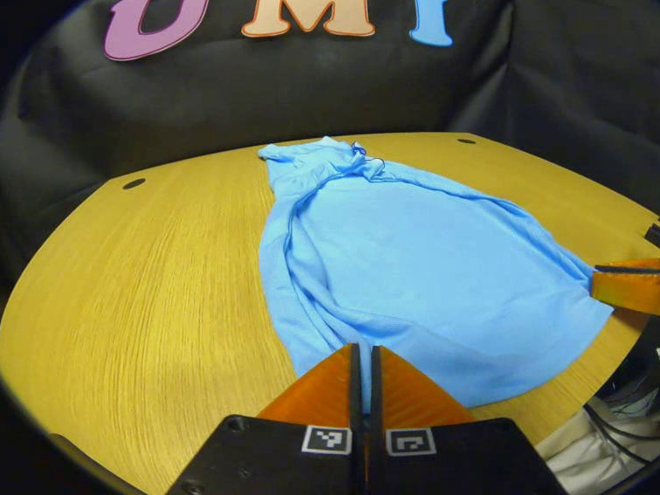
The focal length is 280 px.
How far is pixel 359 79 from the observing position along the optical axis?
0.608 meters

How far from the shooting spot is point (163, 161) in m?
0.606

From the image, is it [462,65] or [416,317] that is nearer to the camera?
[416,317]

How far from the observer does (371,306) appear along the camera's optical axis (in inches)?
7.15

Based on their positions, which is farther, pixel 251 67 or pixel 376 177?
pixel 251 67

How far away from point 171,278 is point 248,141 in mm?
551

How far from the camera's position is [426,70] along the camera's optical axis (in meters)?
0.621

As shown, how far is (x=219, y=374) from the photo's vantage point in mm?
140

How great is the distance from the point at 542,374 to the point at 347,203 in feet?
0.868

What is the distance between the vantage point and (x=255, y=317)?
18.1 cm

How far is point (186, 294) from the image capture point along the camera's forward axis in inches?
7.84

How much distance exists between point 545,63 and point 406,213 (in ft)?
2.731

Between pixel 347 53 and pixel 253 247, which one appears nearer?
pixel 253 247

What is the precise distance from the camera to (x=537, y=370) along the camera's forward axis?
0.116 metres

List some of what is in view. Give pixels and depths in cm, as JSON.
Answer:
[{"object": "bench", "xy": [144, 289], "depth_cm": 20.2}]

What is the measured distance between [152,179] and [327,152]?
1.209 feet

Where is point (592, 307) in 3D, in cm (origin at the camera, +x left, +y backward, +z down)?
(-20.0, -14.0, 5.6)

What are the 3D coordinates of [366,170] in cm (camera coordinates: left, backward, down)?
(-4.8, -37.0, -12.1)
